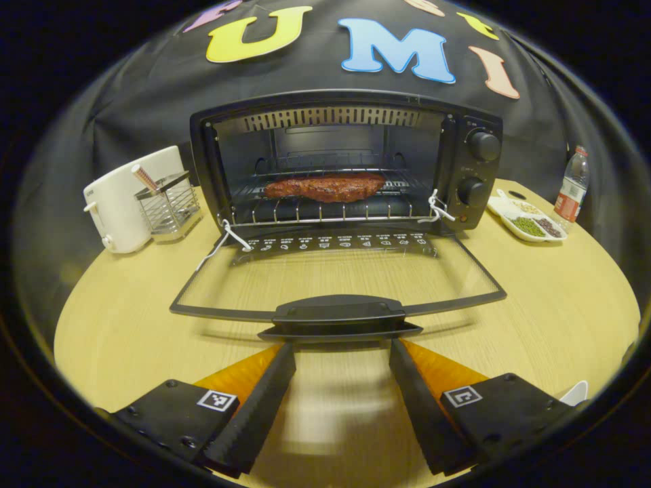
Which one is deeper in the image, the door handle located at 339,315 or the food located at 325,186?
food
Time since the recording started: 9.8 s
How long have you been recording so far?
9.8 seconds
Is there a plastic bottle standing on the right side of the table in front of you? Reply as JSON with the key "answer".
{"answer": "yes"}
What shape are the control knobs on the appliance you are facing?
Round
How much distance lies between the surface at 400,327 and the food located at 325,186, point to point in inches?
6.7
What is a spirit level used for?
A spirit level is used to check whether a surface is perfectly horizontal or vertical.
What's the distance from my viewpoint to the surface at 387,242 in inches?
10.4
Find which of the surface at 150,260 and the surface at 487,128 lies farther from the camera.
surface at 150,260
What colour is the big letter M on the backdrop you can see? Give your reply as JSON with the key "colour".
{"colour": "blue"}
